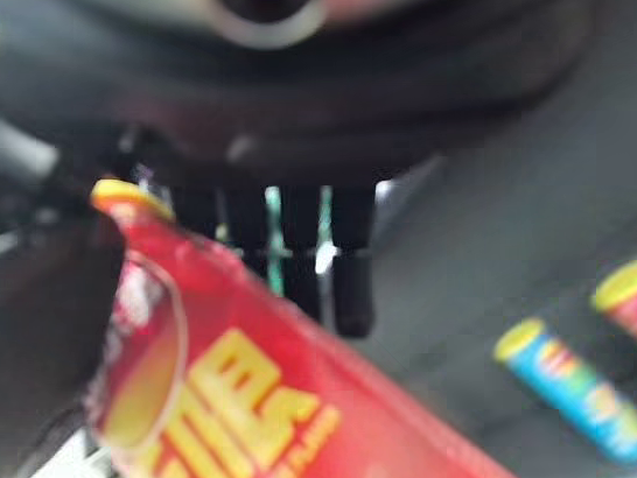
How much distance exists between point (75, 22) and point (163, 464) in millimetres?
74

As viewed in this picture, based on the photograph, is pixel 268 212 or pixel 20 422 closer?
pixel 20 422

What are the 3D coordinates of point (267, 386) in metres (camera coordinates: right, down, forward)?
(-0.010, 0.028, 0.065)

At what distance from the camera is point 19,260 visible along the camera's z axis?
1.96 inches

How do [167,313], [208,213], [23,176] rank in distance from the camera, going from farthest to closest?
[208,213]
[167,313]
[23,176]

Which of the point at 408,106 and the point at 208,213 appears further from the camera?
the point at 208,213

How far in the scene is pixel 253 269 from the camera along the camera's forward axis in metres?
0.113

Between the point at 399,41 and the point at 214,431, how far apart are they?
71mm

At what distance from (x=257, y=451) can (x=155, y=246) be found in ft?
0.160

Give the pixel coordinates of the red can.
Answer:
[263, 428]

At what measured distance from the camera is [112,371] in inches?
2.84

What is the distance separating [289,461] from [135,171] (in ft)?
0.197

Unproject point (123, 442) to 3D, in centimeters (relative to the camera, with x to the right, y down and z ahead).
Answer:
(-4.0, 4.2, 6.9)

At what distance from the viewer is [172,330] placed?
7.1 centimetres

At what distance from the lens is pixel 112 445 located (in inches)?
2.74

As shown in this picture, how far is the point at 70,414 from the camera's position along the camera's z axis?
0.227 feet

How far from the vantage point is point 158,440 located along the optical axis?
0.217 ft

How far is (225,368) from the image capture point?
67 mm
